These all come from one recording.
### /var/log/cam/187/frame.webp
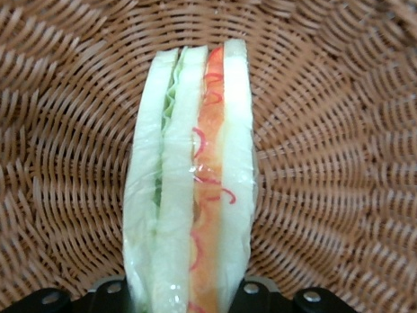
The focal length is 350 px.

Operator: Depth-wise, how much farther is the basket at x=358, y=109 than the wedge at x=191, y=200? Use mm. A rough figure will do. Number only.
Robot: 82
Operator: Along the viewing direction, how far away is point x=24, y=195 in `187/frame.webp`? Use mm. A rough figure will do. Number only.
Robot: 220
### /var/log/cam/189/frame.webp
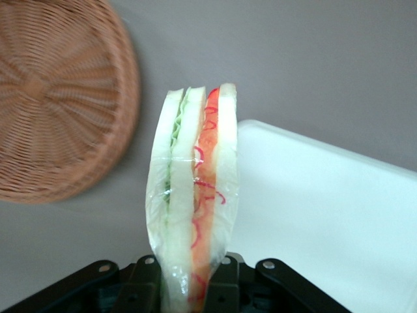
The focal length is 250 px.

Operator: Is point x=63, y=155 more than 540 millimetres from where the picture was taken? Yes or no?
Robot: No.
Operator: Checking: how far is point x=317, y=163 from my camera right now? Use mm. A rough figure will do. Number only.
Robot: 367
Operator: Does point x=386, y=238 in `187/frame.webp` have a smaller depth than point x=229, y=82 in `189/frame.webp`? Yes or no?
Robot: Yes.
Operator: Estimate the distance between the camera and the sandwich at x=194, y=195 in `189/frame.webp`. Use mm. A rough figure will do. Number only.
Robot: 130
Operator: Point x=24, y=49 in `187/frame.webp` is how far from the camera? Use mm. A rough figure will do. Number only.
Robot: 186
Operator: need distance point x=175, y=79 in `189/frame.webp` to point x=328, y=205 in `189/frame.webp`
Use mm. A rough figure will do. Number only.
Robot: 288
